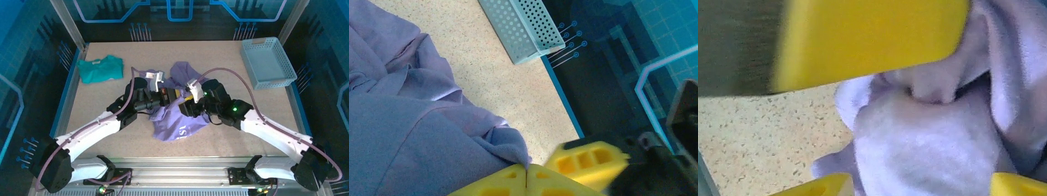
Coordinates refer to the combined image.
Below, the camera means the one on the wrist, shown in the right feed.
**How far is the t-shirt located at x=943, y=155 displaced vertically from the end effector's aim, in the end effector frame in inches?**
0.2 inches up.

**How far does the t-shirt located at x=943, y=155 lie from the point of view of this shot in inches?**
3.9 inches.

